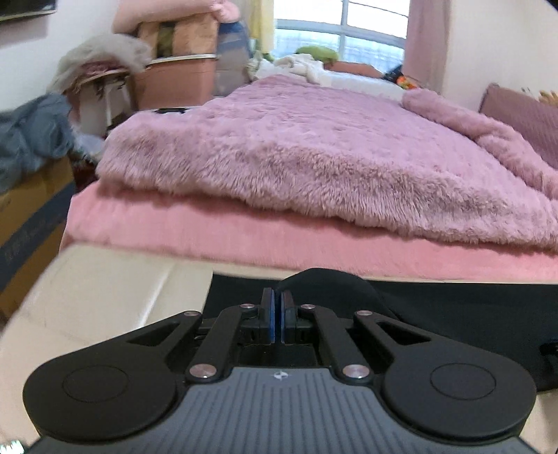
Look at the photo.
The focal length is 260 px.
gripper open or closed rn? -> Closed, or very nearly
Which is the closer of the two, the spot at (413, 165) or the pants at (435, 307)? -> pants at (435, 307)
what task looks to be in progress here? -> It looks like a black garment is being handled, possibly to fold it.
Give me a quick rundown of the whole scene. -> It's a bedroom-like room with a large bed covered in fluffy pink bedding, a bright window behind it and piles of stuff along the far wall. In front of the bed, a black garment lies on a pale surface, with a black two-fingered gripper over it.
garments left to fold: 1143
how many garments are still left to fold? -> There are 1143 garments left to fold.
